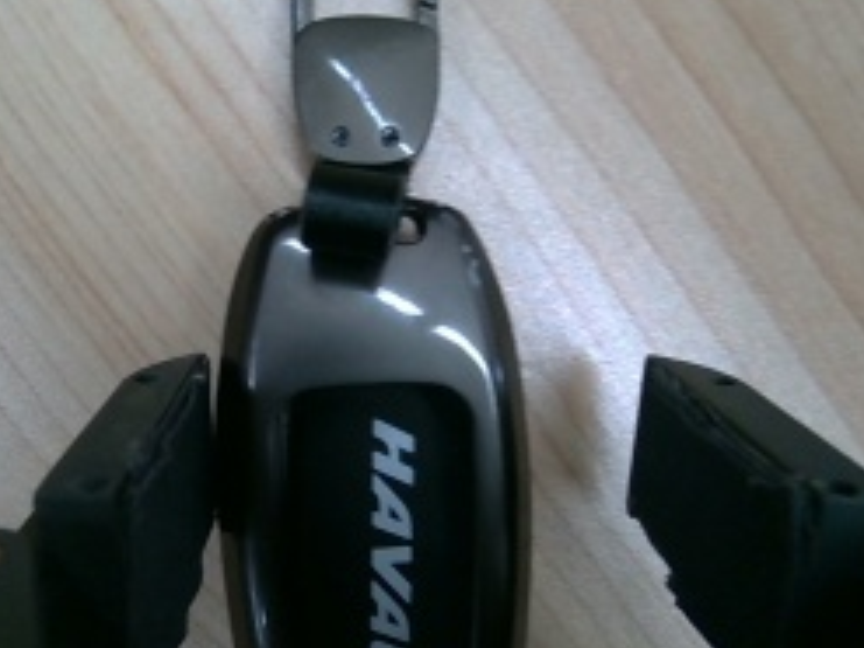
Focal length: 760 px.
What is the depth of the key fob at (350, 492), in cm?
9.6
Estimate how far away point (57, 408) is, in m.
0.114
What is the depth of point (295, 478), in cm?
9.2
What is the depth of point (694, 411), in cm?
8.1
